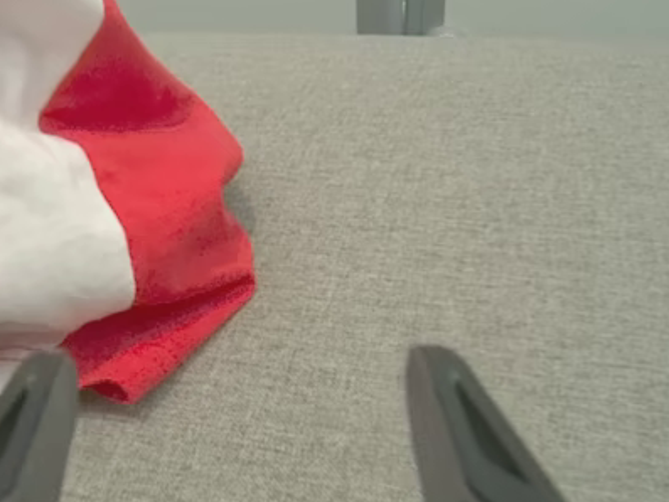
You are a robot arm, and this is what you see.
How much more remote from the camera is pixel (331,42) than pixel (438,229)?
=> 149 mm
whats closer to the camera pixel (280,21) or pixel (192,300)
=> pixel (192,300)
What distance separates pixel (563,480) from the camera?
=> 184 mm
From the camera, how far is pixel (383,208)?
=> 265 mm
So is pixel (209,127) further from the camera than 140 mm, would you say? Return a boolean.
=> true
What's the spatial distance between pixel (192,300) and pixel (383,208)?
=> 74 mm
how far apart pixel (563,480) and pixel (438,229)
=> 92 mm
